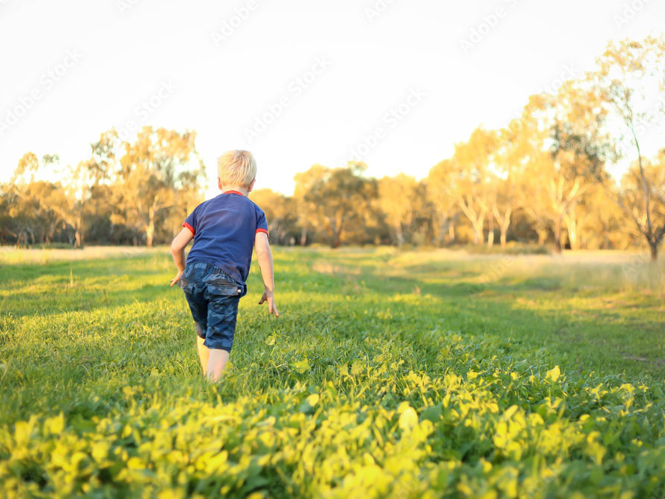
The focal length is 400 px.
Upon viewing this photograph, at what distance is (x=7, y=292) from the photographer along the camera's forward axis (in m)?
6.62

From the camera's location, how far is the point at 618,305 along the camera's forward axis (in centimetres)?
1087

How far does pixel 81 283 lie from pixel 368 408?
791 centimetres

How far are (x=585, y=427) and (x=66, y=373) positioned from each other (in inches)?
146

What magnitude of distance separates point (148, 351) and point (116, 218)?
32.0 metres

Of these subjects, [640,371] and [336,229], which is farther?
[336,229]

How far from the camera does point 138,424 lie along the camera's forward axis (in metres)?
2.02

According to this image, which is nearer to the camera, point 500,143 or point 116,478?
point 116,478

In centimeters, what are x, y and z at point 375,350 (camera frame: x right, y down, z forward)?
(44, 105, 421)

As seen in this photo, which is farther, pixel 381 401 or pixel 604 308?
pixel 604 308

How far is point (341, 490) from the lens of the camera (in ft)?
5.24

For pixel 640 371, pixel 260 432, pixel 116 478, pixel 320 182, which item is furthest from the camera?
pixel 320 182

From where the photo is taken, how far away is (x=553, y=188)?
113ft

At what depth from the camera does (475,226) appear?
47.3 metres

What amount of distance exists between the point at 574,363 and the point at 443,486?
4.55 metres

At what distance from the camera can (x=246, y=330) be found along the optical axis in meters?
5.02

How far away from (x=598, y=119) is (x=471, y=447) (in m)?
21.3

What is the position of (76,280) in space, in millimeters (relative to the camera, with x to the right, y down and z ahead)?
(-5634, 676, 8855)

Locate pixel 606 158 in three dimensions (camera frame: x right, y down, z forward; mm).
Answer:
(13068, -4320, 19330)

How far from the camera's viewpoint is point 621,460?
6.56ft

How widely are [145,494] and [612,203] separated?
180ft

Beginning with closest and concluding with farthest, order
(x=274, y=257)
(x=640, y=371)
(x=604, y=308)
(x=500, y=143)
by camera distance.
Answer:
(x=640, y=371) < (x=604, y=308) < (x=274, y=257) < (x=500, y=143)

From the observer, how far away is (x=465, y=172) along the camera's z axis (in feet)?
145
